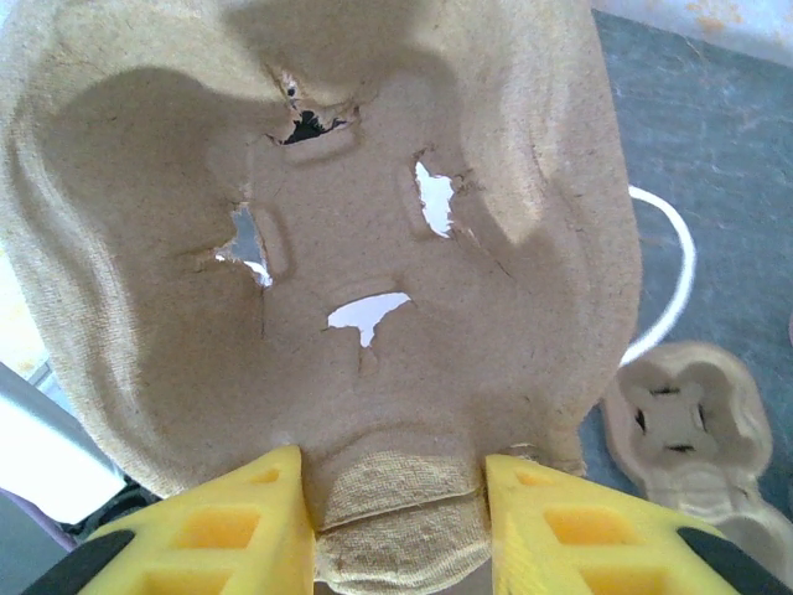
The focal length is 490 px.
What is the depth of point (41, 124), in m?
0.077
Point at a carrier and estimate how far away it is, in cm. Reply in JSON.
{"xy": [359, 223], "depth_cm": 11.9}
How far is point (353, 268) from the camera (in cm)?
11.8
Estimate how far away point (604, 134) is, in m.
0.082
